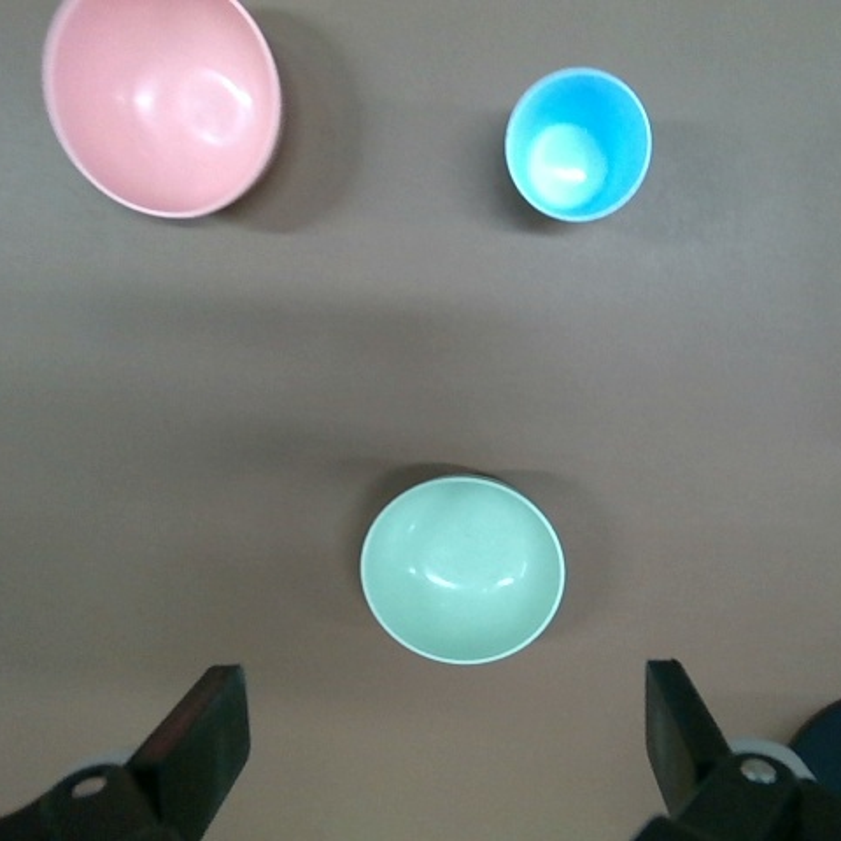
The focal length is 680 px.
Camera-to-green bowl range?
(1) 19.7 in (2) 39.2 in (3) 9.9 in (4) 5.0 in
1
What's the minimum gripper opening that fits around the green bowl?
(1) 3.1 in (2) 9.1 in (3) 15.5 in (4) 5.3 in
4
